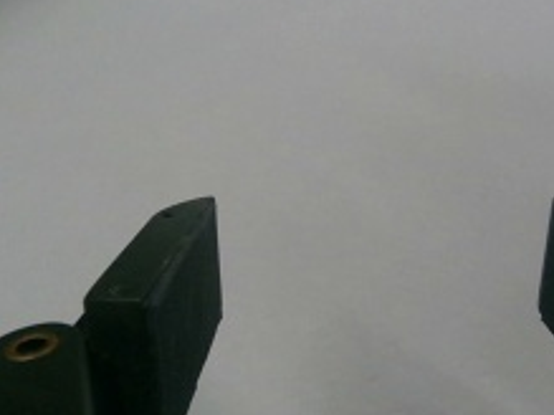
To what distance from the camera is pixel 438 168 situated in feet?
0.635

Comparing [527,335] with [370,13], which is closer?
[527,335]

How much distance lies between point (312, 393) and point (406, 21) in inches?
6.27

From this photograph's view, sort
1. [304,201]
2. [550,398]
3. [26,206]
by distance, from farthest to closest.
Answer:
1. [26,206]
2. [304,201]
3. [550,398]

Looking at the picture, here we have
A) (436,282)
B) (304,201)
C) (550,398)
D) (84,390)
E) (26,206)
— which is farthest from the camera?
(26,206)

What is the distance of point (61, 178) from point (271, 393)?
0.430 ft

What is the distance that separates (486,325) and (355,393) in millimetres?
45

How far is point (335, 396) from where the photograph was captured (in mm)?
164

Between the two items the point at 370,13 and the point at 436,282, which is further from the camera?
the point at 370,13

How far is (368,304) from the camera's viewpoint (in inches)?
6.90

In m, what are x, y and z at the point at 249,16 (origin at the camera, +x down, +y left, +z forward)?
(-0.089, 0.012, 0.260)

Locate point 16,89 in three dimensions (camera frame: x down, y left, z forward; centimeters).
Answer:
(-5.6, 12.4, 27.5)

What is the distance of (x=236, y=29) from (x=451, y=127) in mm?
114

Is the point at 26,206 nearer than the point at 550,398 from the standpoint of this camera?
No

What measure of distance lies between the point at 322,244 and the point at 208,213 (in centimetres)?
9.5

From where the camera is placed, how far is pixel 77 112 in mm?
256

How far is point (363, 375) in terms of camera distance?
0.540ft

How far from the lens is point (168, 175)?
223 millimetres

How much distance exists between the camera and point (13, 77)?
0.921 ft

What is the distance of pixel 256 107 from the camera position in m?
0.230

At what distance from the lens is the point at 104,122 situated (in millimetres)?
248

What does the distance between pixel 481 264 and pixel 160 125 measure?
0.471ft

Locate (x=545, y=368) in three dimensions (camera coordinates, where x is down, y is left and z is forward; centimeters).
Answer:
(4.6, -7.8, 15.1)
